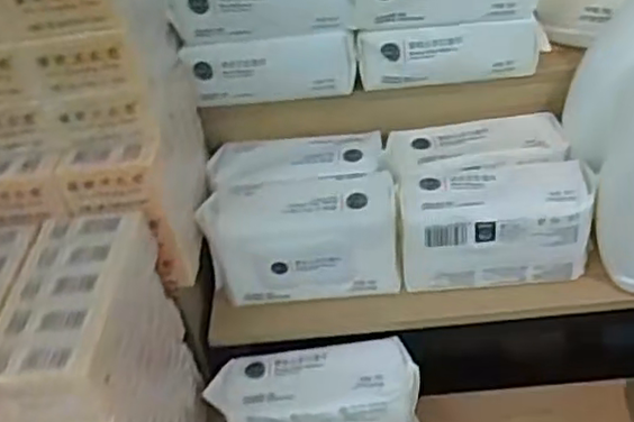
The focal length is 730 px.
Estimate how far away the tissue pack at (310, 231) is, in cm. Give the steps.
Edges: (198, 223), (396, 204)
True size ≈ 20.5 cm
Size in pixels = sqrt((396 - 198)^2 + (223 - 204)^2) = 199 px
Distance from the camera = focal length * true size / size in pixels = 730 * 20.5 / 199 = 75.2 cm
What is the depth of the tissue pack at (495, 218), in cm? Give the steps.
Edges: (401, 233), (592, 218)
True size ≈ 19.4 cm
Size in pixels = sqrt((592 - 401)^2 + (233 - 218)^2) = 192 px
Distance from the camera = focal length * true size / size in pixels = 730 * 19.4 / 192 = 73.8 cm
